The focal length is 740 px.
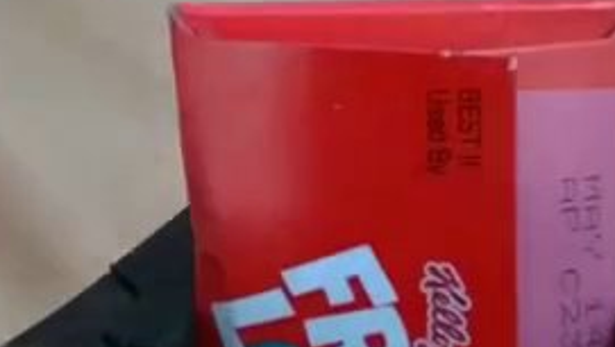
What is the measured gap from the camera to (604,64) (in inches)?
2.53

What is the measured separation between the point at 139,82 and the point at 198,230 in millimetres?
270

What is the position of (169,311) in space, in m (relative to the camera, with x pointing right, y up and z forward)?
(-0.013, -0.012, 0.069)

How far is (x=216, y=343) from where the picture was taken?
2.93 inches

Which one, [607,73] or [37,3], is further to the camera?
[37,3]

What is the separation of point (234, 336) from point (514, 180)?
31 mm

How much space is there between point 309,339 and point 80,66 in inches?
11.76

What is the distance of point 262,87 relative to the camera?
68 millimetres

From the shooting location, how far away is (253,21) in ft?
0.225

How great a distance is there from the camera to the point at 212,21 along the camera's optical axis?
69mm

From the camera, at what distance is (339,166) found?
2.65 inches

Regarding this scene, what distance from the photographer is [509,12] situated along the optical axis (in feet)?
0.211

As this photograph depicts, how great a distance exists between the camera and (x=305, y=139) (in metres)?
0.068

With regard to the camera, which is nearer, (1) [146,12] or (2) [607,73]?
(2) [607,73]

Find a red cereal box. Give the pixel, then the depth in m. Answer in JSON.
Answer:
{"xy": [402, 246], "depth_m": 0.067}

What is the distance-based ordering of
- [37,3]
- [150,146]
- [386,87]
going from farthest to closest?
[37,3], [150,146], [386,87]

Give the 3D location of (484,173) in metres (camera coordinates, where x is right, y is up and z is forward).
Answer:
(0.015, 0.000, 0.064)

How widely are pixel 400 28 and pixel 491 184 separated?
1.6 centimetres
